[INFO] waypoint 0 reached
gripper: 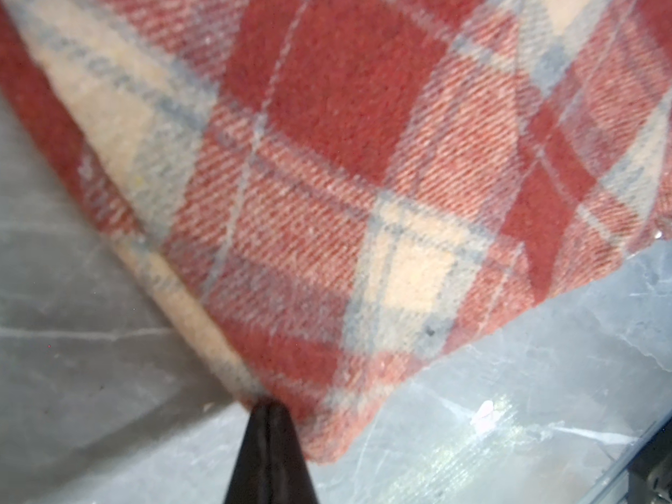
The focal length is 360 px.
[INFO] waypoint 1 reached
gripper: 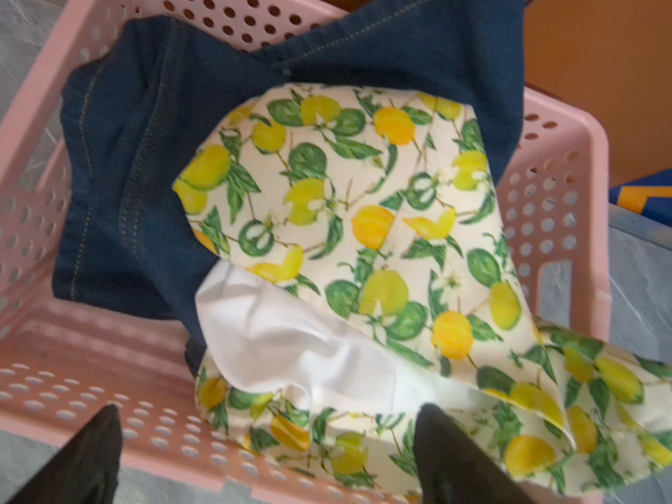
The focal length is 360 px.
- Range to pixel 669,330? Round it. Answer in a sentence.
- Pixel 669,330 is at a depth of 38 cm.
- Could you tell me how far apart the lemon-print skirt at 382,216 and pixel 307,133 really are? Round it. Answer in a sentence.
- Taking depth into account, the lemon-print skirt at 382,216 and pixel 307,133 are 6 cm apart.
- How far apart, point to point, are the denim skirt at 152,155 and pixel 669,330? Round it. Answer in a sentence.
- A string stretched from the denim skirt at 152,155 to pixel 669,330 would measure 45 cm.
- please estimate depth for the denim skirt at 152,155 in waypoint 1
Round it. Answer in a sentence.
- The depth at the denim skirt at 152,155 in waypoint 1 is 18 cm.
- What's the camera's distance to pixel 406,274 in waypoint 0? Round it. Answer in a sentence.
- From the lens, pixel 406,274 in waypoint 0 is about 10 cm away.
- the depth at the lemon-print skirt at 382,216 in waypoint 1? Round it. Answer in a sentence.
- The camera sees the lemon-print skirt at 382,216 in waypoint 1 at a depth of 19 cm.
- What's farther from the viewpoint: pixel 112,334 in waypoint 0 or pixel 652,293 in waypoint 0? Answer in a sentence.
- Between pixel 652,293 in waypoint 0 and pixel 112,334 in waypoint 0, the one that lies farther from the camera is pixel 652,293 in waypoint 0.
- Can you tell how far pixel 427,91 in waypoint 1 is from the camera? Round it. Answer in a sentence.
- The range from the camera to pixel 427,91 in waypoint 1 is 24 cm.
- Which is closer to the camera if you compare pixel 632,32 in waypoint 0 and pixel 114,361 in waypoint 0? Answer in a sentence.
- Out of pixel 632,32 in waypoint 0 and pixel 114,361 in waypoint 0, closest to the camera is pixel 114,361 in waypoint 0.
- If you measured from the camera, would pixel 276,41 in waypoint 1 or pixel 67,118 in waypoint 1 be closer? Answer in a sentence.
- Of pixel 276,41 in waypoint 1 and pixel 67,118 in waypoint 1, the lower depth value goes to pixel 67,118 in waypoint 1.
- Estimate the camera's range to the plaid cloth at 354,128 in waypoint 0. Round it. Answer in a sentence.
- From the look of it, the plaid cloth at 354,128 in waypoint 0 is 8 cm from the camera.
